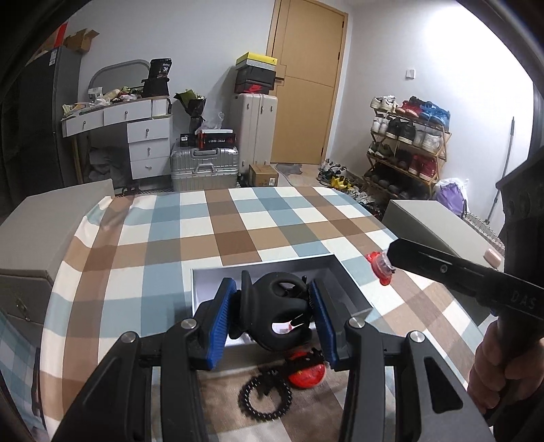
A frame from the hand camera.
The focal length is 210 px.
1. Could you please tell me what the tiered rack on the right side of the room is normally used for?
It is normally used for storing shoes.
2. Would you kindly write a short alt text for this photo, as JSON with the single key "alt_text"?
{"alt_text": "A gripper with blue parts reaches over an open-topped box on a checked cloth in a cluttered room."}
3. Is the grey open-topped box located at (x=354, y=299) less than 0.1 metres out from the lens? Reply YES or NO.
NO
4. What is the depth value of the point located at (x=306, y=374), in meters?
0.2 metres
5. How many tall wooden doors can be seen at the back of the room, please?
There is one tall wooden door.
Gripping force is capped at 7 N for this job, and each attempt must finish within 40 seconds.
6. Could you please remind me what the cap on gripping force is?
7 N
